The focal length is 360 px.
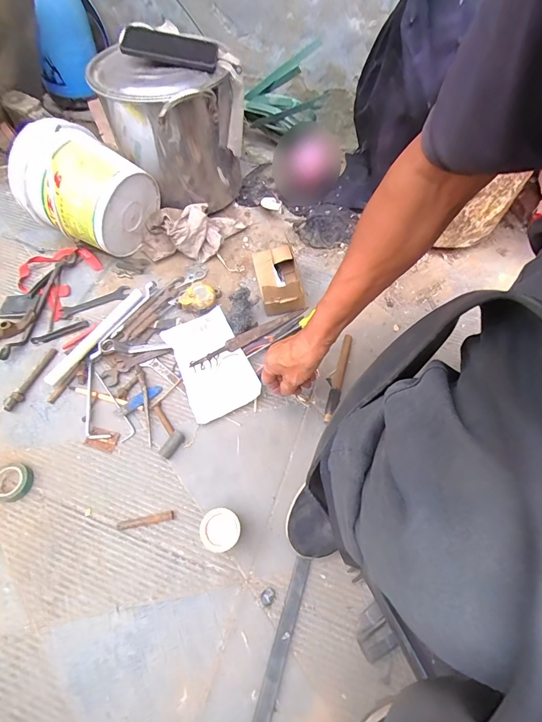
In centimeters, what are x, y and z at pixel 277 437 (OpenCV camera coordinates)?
(1.0, 13.0, 61.0)

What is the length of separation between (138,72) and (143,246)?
0.976 feet

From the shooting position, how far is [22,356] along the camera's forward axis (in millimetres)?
640

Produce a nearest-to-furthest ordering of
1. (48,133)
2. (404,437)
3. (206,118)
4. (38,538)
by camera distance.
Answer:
(404,437), (38,538), (48,133), (206,118)

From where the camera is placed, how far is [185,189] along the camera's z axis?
77.8cm

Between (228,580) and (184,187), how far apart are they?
75.5cm

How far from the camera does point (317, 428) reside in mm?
610

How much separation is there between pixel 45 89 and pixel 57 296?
57.1 centimetres

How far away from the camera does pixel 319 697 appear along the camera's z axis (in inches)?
17.85

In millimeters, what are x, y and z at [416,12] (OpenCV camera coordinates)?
(204, -489, 502)

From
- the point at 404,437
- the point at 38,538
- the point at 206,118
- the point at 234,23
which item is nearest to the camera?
the point at 404,437

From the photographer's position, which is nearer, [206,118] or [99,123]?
[206,118]

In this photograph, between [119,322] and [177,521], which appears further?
[119,322]

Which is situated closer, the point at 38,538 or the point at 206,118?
the point at 38,538

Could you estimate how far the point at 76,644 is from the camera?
0.46 m

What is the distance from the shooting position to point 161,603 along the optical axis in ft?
1.61

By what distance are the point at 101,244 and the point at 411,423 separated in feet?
2.25

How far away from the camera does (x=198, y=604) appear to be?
0.49 meters

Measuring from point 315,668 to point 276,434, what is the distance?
31.5 cm

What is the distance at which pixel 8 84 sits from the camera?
2.474 ft

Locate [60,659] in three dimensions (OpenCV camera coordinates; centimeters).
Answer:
(-26.8, 38.1, 45.6)

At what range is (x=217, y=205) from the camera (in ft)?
2.72

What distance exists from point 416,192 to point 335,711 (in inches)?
24.11
